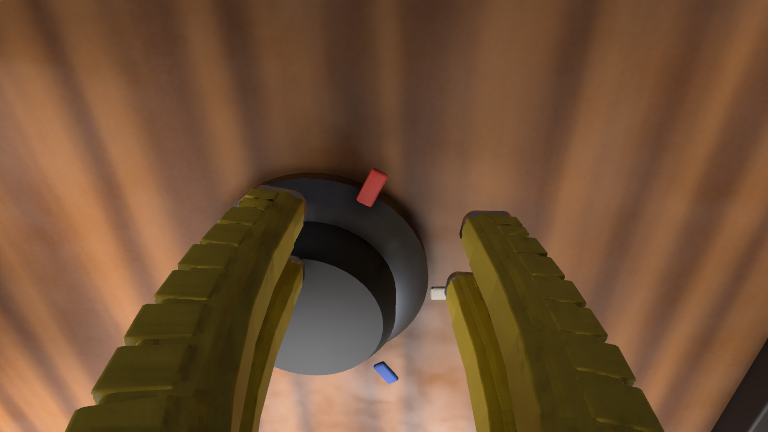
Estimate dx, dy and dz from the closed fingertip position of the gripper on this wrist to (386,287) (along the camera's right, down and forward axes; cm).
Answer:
(0.3, 1.9, 2.6)

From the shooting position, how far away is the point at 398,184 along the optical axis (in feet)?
0.61

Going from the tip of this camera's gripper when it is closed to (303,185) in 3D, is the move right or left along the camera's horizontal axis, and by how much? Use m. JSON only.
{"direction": "left", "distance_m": 0.038}

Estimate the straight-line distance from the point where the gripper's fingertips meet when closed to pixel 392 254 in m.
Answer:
0.04

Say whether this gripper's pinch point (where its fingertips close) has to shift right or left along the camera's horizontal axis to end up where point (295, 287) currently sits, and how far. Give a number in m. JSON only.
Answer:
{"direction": "left", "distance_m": 0.033}

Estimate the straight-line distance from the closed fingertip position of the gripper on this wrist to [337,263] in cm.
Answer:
2.5

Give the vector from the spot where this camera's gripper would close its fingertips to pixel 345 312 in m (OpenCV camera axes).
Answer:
(-0.016, 0.030, 0.022)

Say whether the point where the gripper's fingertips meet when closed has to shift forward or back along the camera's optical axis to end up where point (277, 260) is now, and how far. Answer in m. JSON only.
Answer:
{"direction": "back", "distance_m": 0.039}

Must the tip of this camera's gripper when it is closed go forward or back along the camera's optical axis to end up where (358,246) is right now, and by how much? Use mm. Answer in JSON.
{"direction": "forward", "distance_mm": 25}

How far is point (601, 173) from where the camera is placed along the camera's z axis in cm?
17.8

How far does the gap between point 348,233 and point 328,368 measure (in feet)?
0.24

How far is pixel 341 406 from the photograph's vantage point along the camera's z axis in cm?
27.2

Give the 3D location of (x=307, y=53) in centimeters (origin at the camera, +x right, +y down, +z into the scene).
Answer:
(-3.4, -7.1, 15.8)

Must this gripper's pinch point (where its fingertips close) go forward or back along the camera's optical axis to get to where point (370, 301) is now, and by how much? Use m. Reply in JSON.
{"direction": "forward", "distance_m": 0.021}

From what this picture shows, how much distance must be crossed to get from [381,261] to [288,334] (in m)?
0.06

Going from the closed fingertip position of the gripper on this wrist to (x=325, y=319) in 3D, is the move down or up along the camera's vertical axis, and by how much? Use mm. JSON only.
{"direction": "down", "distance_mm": 34}

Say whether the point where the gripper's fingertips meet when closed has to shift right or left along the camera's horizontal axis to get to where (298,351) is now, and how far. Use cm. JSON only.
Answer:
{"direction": "left", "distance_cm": 4.1}

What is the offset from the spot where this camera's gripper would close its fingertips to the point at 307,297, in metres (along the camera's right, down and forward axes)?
(-0.033, 0.022, 0.018)

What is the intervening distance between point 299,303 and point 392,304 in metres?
0.04

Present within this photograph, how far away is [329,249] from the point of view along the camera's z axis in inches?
6.36
